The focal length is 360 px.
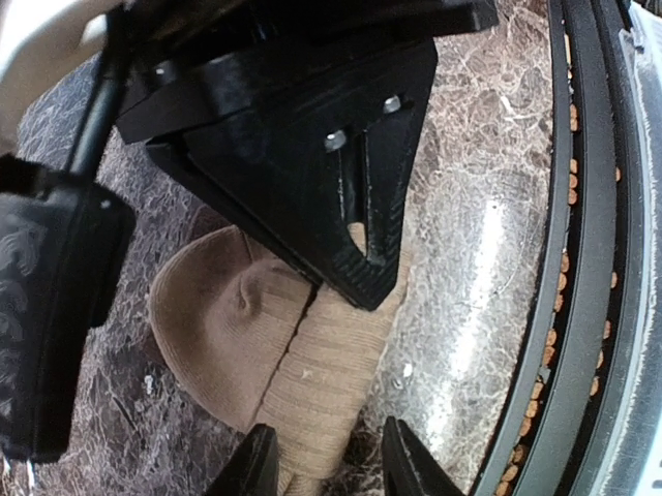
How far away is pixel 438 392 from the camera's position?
0.12 metres

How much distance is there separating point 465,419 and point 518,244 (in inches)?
2.86

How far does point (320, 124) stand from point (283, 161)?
10mm

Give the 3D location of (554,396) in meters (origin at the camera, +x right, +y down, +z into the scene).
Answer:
(0.093, 0.059, 0.113)

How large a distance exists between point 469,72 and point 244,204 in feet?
0.50

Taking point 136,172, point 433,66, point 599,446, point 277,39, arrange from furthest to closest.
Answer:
point 136,172 > point 599,446 > point 433,66 > point 277,39

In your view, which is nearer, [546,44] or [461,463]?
[461,463]

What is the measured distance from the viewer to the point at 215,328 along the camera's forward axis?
0.390 feet

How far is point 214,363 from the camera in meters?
0.12

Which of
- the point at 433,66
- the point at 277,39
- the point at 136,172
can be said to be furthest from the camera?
the point at 136,172

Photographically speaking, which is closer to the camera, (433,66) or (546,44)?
(433,66)

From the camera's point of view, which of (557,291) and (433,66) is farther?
(557,291)

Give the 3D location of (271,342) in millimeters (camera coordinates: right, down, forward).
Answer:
(-17, 31, 114)

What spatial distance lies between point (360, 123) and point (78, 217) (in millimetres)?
54

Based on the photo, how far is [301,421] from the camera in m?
0.10

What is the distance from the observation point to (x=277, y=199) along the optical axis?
62mm

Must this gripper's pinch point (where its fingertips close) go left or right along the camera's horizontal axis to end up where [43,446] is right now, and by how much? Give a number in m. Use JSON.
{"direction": "left", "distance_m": 0.045}

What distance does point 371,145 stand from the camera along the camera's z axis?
89 mm

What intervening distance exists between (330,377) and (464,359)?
55 mm

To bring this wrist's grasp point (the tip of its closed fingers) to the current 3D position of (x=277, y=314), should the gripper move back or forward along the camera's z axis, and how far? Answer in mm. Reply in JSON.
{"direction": "forward", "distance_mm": 25}

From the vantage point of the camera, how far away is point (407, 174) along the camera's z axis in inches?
3.74

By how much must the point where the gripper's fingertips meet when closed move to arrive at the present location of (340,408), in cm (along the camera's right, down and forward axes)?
(0.4, -0.3, 1.1)

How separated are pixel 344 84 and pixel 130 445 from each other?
159 mm

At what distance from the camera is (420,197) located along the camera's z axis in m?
0.14

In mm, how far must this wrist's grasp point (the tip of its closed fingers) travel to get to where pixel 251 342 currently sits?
41

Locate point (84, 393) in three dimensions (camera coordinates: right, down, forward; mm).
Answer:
(-111, 67, 131)

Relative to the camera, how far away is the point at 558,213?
133 millimetres
